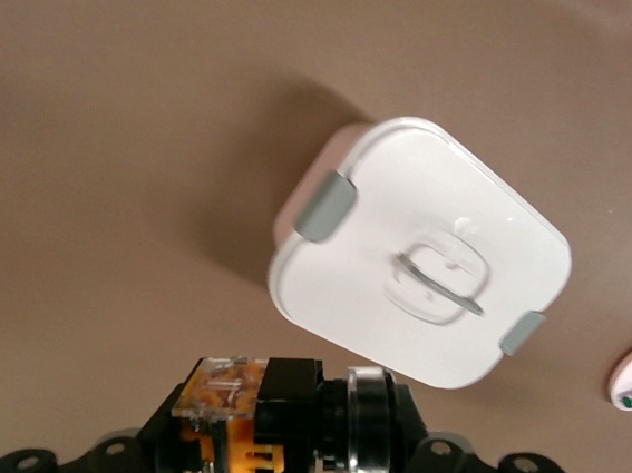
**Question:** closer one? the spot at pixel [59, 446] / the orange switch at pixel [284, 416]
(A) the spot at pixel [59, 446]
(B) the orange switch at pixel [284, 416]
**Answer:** B

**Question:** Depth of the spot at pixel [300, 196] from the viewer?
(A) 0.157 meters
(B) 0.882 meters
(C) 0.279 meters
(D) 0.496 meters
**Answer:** D

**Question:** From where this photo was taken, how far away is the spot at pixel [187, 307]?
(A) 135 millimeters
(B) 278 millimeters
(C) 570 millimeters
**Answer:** C

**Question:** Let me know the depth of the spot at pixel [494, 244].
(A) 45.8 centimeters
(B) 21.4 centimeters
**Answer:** A

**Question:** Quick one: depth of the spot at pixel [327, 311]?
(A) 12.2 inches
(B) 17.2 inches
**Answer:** B

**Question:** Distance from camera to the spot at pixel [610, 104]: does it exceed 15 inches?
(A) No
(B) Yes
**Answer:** B

